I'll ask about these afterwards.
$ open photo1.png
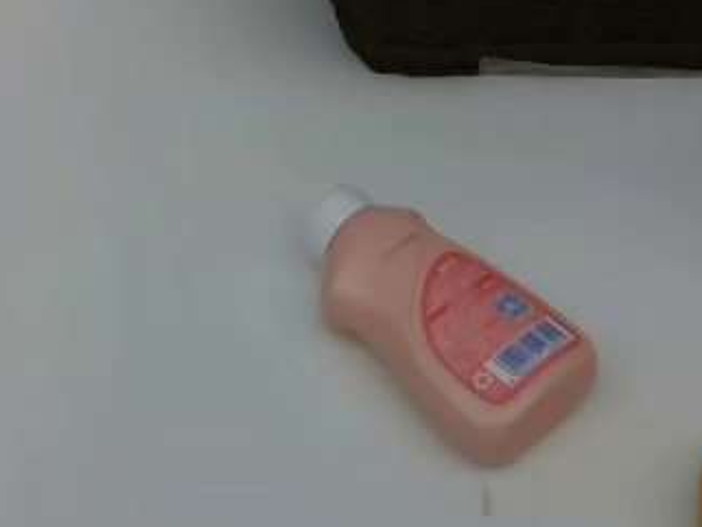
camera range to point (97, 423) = 42.9 centimetres
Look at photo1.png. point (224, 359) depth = 44.6 centimetres
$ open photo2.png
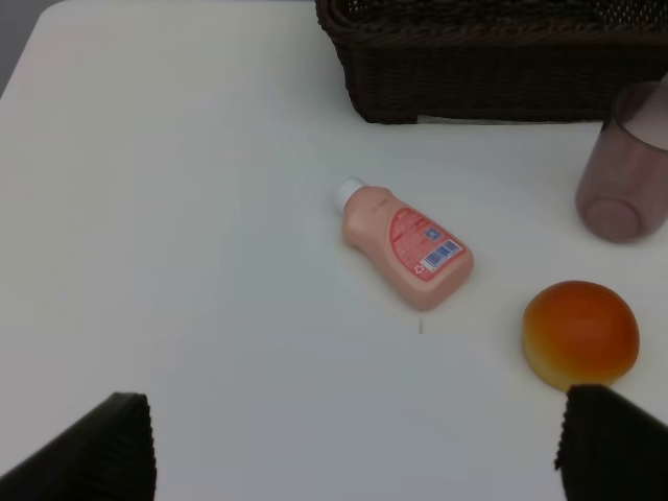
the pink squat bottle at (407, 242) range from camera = 41.8 centimetres
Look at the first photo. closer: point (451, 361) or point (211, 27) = Point (451, 361)
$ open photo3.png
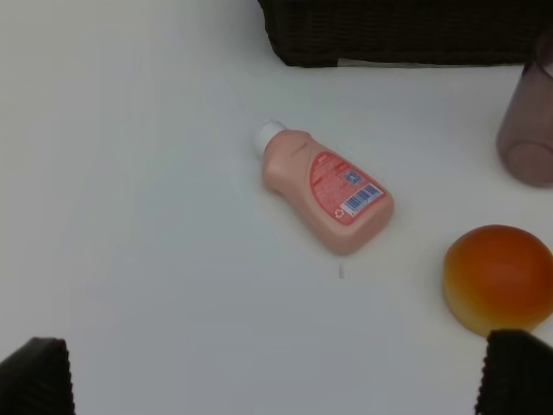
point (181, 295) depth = 40.5 centimetres
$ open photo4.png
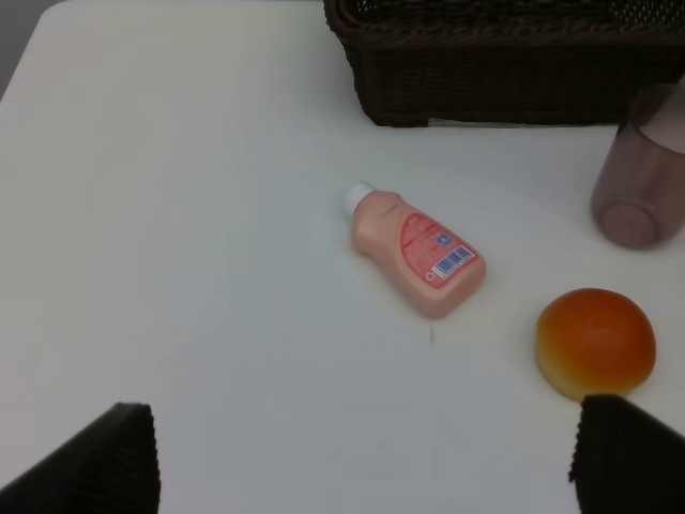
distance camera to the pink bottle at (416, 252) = 41.7 centimetres
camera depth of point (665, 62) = 46.1 centimetres
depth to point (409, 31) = 45.0 centimetres
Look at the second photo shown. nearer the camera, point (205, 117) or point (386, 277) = Point (386, 277)
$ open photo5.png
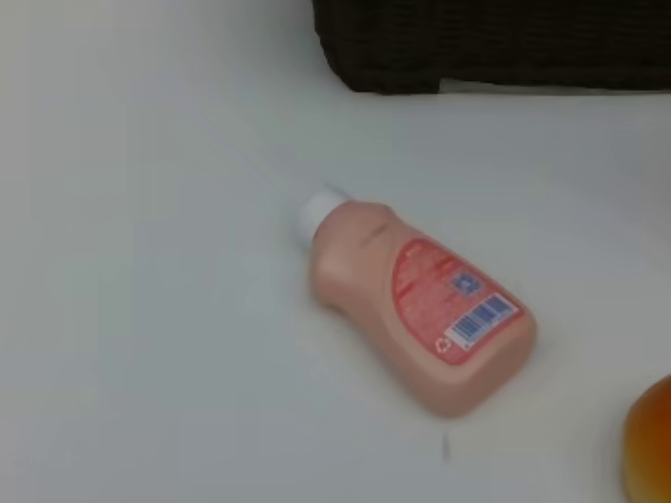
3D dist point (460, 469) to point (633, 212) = 15.4 centimetres
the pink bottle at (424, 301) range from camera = 41.9 centimetres
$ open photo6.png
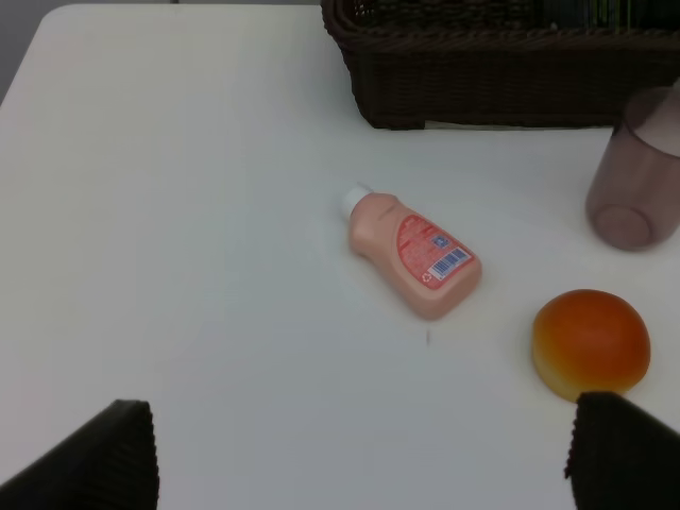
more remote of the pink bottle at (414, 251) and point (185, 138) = Point (185, 138)
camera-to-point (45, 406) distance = 38.9 centimetres
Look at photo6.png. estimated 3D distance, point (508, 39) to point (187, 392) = 31.5 centimetres
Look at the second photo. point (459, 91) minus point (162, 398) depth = 11.0 centimetres
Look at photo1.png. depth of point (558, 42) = 52.4 centimetres
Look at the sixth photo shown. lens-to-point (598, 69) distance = 47.0 centimetres
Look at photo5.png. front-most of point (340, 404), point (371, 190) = Point (340, 404)
